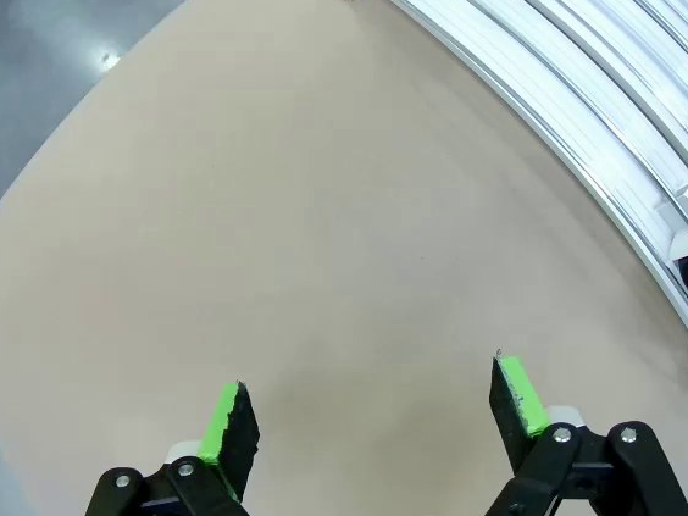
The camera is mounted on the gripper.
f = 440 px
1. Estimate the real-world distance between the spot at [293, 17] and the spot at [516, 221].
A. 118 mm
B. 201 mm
B
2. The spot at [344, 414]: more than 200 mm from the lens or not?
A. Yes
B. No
A
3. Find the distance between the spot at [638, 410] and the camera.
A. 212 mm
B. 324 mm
A
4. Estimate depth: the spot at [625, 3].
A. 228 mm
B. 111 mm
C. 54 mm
A
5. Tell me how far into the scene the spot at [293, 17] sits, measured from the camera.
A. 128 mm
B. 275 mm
B
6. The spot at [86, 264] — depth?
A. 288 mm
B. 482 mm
A
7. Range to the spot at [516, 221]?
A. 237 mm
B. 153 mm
A
